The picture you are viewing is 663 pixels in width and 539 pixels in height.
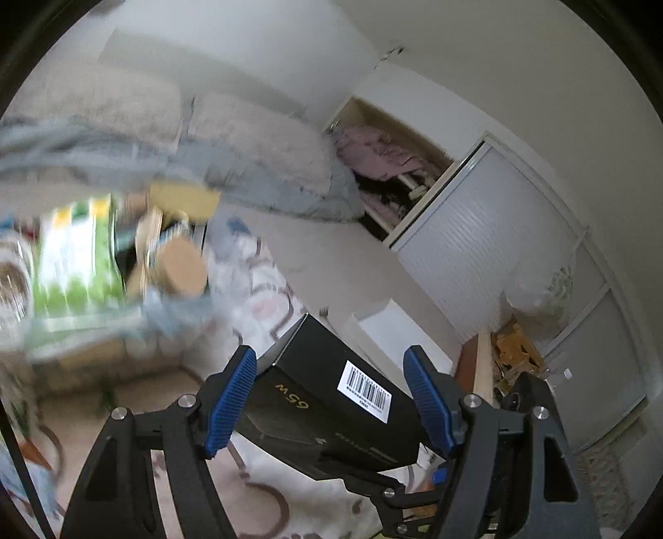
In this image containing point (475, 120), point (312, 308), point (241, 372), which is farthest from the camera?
point (475, 120)

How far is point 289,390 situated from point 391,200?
1.475 meters

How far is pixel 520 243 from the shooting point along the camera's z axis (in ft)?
3.032

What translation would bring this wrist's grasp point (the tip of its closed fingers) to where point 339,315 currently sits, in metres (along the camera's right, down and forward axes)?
(0.030, 0.052, 0.559)

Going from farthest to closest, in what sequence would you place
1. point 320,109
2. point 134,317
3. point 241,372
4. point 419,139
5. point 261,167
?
1. point 320,109
2. point 419,139
3. point 261,167
4. point 134,317
5. point 241,372

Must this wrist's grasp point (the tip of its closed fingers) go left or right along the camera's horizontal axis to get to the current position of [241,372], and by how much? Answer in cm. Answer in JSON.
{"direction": "left", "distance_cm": 3.5}

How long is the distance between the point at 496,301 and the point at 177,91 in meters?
1.569

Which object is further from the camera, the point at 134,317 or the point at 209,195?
the point at 209,195

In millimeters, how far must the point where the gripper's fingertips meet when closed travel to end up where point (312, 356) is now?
11

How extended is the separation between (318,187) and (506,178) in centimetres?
90.5

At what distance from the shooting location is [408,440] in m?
0.124

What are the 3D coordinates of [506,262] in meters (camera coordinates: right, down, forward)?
(0.828, -0.099, 0.976)

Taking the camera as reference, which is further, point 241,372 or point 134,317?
point 134,317

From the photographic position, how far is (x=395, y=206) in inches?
55.79

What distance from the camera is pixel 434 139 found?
107.5 centimetres

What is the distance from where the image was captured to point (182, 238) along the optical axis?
0.244 meters

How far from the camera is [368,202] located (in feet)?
4.636

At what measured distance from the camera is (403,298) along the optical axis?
3.326 feet

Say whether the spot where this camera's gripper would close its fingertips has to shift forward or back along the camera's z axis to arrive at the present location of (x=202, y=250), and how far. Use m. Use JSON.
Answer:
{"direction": "forward", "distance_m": 0.166}

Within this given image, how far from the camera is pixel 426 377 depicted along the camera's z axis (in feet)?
0.283

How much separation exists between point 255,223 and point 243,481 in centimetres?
70.7

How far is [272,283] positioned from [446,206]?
97.1cm

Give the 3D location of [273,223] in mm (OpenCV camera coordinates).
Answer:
(-191, -209, 849)

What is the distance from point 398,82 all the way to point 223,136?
111.0 centimetres

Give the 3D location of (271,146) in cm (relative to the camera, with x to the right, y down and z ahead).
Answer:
(-22.1, -52.4, 85.6)

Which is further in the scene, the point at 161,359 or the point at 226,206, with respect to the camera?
the point at 226,206

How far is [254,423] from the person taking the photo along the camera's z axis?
0.141 meters
